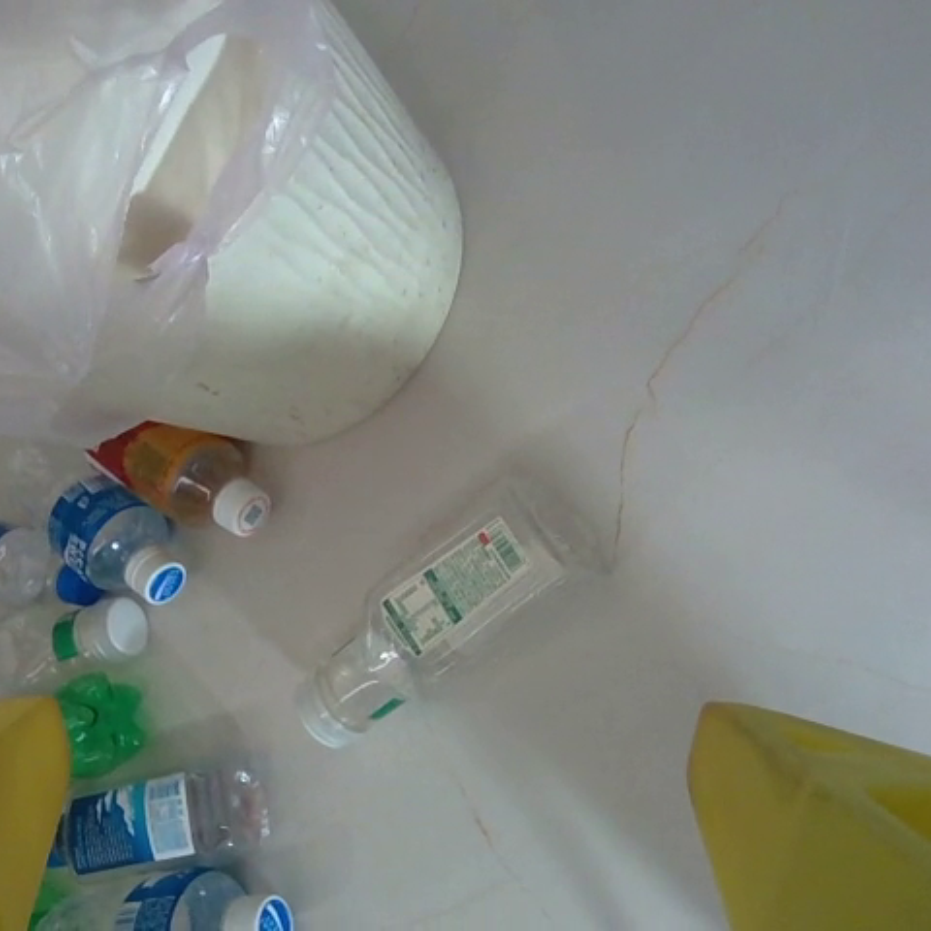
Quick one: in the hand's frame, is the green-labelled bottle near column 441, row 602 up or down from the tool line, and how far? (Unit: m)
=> 0.131 m down
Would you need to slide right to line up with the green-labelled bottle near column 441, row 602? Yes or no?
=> yes
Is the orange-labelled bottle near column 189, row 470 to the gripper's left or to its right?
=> left
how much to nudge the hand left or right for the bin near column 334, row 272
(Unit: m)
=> 0.019 m left
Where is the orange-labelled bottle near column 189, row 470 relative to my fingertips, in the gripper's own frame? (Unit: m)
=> 0.109 m left, 0.130 m down and 0.326 m forward
